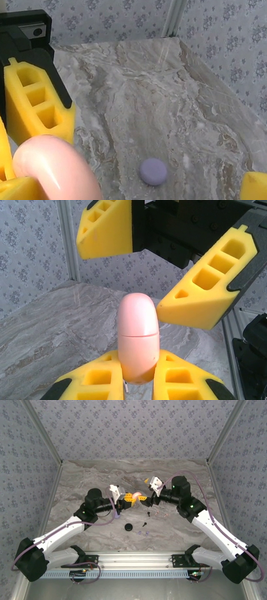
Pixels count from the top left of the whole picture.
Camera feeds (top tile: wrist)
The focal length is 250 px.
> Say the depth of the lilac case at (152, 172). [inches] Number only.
17.3
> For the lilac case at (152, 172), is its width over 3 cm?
yes
